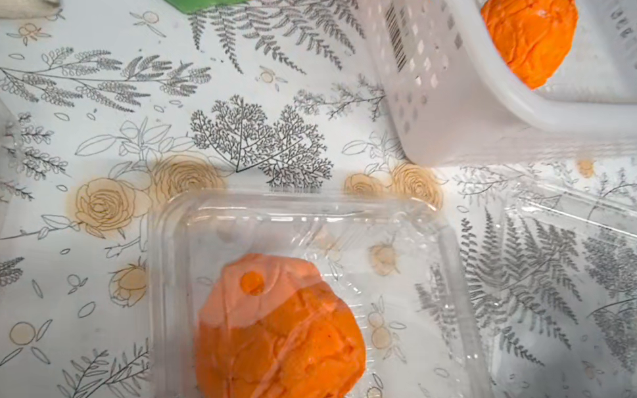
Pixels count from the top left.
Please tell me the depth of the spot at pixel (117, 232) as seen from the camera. around 0.204 metres
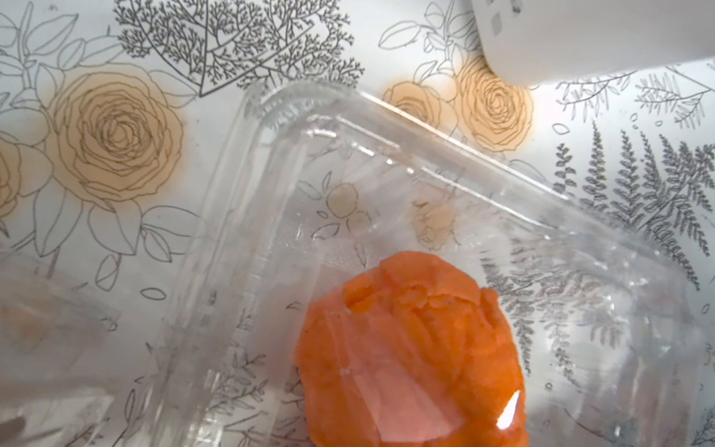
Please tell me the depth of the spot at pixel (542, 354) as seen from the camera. around 0.193 metres
